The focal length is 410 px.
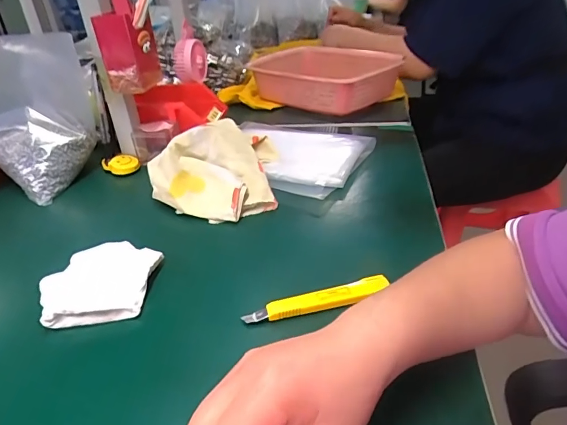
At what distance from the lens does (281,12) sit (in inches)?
95.71

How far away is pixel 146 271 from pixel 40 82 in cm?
34.8

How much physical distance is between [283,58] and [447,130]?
1.411 feet

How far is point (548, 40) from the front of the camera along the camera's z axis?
91.4cm

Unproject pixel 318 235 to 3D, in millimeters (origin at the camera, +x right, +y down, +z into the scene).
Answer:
(43, 29, 507)

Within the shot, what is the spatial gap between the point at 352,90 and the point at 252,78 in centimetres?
26.7

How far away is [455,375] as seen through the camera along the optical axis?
29.6 centimetres

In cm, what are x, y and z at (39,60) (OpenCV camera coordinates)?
(-32.3, -20.2, 55.0)

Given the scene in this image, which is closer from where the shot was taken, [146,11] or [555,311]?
[555,311]

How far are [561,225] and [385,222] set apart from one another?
0.197m

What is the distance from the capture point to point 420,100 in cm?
127.3

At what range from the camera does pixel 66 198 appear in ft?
2.102

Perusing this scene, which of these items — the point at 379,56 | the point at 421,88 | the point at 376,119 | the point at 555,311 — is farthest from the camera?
the point at 421,88

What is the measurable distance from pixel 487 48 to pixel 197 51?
1.997 ft

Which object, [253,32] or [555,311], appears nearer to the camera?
[555,311]

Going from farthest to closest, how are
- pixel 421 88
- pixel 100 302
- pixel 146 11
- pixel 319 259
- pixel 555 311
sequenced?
pixel 421 88 > pixel 146 11 > pixel 319 259 > pixel 100 302 > pixel 555 311

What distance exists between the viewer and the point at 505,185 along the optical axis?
1057mm

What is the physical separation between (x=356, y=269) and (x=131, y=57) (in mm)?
412

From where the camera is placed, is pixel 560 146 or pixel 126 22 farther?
pixel 560 146

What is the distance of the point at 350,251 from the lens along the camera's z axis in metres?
0.510

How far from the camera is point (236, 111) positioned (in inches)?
33.77

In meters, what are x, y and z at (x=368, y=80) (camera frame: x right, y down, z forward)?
(0.148, -0.230, 0.724)

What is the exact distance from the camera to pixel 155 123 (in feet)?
2.129
